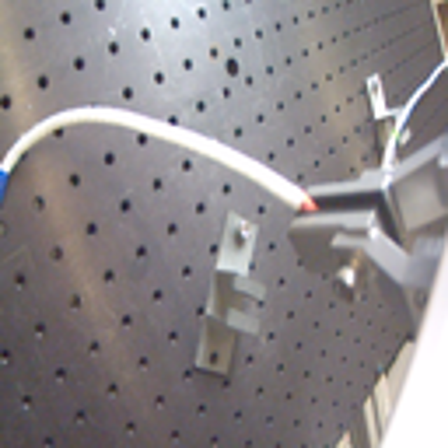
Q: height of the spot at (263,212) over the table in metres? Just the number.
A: 0.000
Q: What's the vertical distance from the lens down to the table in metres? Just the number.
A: 0.226
